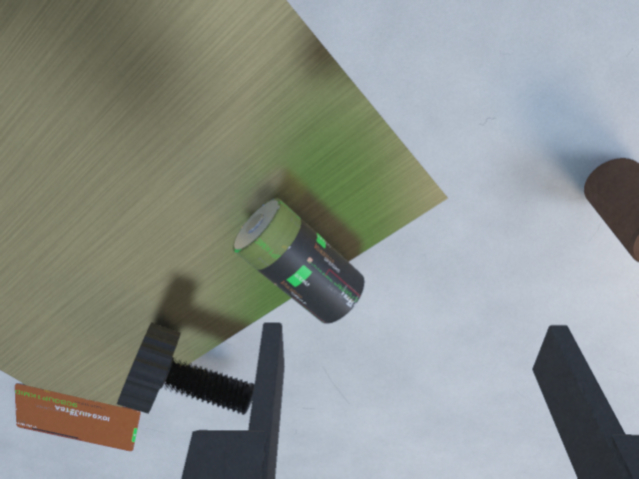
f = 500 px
For this image, determine the depth of the bolt at (178, 376).
Options: 28.3 cm | 46.9 cm
28.3 cm
I want to know how far the card at (76, 417) is from the camera.
Options: 77.9 cm | 35.9 cm
35.9 cm
The cylinder at (617, 200) is how far from the camera?
Options: 54.9 cm | 20.9 cm | 33.9 cm | 12.9 cm
20.9 cm
Give me the range from the camera to point (88, 69).
Options: 21.3 cm | 41.3 cm
21.3 cm
